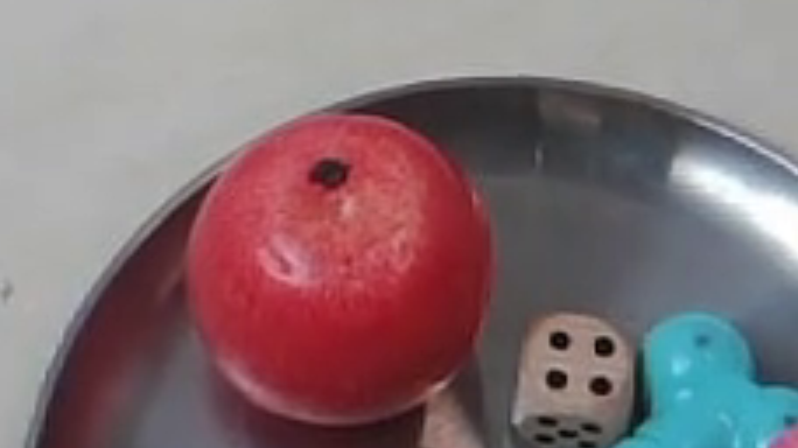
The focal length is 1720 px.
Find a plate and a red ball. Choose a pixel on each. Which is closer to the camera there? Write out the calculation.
Plate: at (775, 173), depth ≈ 50.2 cm
Red ball: at (334, 267), depth ≈ 42.6 cm
Comparison: 42.6 < 50.2
Closer to the camera: red ball
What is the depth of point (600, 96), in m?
0.519
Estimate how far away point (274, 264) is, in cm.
43.0
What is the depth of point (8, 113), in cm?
54.6
